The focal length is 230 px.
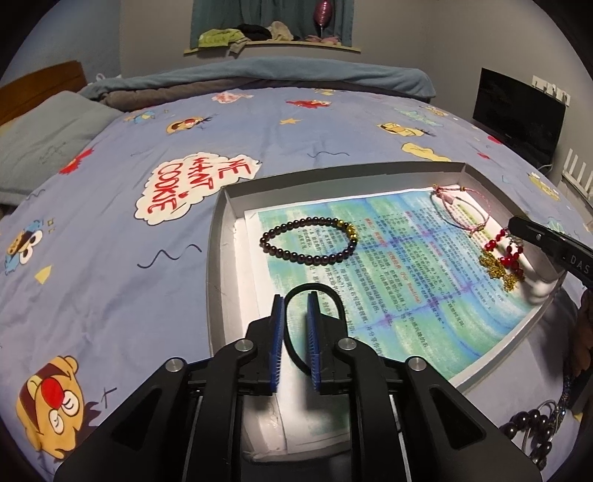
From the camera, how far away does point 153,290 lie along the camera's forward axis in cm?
14.0

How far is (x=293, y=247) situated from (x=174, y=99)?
954 mm

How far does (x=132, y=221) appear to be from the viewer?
7.49 inches

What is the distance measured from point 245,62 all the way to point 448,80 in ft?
5.757

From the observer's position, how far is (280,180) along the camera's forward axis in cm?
19.3

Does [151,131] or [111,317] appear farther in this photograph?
[151,131]

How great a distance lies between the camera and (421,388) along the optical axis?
0.051m

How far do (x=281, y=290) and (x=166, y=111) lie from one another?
0.741 m

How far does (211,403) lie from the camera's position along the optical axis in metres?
0.049

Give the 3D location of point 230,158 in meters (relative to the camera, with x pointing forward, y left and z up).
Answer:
(0.283, 0.088, 0.117)

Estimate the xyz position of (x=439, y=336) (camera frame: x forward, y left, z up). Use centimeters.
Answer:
(11.7, -9.1, -5.8)

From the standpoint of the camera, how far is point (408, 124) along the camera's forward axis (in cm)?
46.8

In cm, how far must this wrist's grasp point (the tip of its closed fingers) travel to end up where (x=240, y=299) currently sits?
3.7

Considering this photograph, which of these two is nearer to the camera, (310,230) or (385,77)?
(310,230)

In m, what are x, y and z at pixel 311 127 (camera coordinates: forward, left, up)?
(0.385, -0.028, 0.218)

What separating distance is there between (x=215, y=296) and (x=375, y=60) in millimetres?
2530

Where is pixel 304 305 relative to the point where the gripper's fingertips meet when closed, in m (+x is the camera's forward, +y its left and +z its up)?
(0.008, -0.005, -0.003)

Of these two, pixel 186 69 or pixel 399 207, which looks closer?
pixel 399 207

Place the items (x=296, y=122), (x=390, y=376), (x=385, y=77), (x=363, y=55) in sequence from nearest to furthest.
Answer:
(x=390, y=376) → (x=296, y=122) → (x=385, y=77) → (x=363, y=55)

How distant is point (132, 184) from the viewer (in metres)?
0.241

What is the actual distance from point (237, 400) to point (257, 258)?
0.119 meters

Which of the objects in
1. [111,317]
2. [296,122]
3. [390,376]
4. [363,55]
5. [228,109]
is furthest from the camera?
[363,55]

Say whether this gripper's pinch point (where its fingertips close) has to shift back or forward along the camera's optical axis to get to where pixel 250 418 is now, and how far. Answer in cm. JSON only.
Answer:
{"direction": "back", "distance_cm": 4.1}

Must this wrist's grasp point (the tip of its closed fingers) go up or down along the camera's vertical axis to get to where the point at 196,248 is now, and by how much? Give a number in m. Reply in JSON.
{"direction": "up", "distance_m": 0.032}

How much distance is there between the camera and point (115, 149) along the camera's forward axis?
348 mm

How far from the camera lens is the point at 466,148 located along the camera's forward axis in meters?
0.393

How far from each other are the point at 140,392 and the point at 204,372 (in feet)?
0.082
